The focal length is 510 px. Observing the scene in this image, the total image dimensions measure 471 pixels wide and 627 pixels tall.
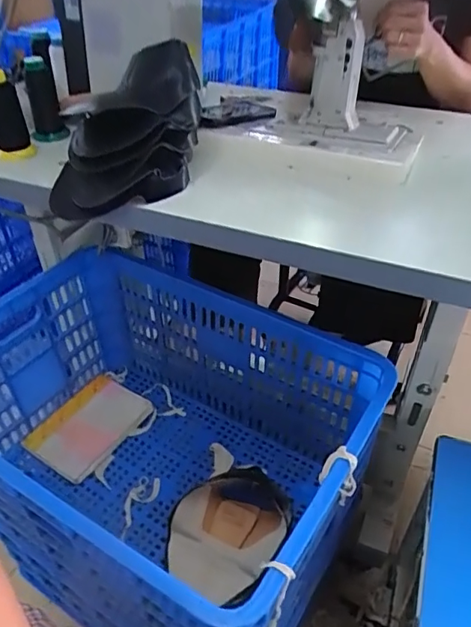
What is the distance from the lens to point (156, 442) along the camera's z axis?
944mm

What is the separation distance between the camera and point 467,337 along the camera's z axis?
1421 mm

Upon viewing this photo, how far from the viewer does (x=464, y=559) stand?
2.547 ft

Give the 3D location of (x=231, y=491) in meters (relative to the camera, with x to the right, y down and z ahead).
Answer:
(-0.006, 0.300, 0.844)

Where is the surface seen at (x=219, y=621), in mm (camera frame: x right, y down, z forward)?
(-15, 275, 441)

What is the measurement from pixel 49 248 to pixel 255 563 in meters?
0.72

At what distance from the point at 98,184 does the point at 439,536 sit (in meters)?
0.74

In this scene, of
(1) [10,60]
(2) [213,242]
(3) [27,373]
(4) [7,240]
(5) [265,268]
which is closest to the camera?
(2) [213,242]

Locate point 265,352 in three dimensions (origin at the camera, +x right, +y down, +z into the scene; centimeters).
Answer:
(4.8, 6.4, 82.0)

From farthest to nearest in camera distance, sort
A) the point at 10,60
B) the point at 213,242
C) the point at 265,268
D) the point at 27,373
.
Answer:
the point at 265,268 > the point at 27,373 > the point at 10,60 > the point at 213,242

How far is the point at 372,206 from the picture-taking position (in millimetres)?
823

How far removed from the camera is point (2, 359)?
2.777 feet

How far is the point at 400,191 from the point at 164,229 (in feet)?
1.17

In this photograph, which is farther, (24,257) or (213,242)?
(24,257)

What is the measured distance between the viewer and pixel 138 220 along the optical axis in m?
0.69

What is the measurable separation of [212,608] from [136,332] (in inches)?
25.09

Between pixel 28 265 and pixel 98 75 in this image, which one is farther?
pixel 28 265

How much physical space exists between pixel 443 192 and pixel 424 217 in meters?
0.04

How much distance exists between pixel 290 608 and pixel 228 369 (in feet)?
1.30

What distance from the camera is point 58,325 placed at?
0.93 meters

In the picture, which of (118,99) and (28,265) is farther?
(28,265)

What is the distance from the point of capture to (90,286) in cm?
99.9

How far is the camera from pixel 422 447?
1.30 meters
